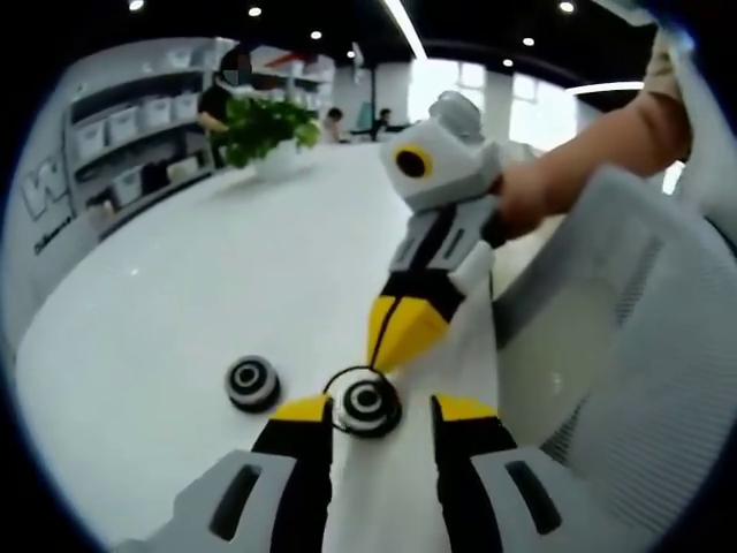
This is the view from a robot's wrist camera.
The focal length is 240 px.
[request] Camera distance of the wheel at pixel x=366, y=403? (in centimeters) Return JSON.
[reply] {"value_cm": 14.0}
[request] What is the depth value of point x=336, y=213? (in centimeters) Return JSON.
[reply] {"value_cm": 42.8}
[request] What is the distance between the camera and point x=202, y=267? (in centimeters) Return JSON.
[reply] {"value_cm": 29.4}
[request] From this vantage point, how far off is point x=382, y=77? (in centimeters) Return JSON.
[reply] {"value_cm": 365.1}
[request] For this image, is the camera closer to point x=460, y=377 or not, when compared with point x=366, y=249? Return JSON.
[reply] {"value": true}
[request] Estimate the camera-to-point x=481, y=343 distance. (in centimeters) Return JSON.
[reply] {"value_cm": 20.1}
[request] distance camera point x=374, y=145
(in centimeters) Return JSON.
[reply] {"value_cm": 134.9}
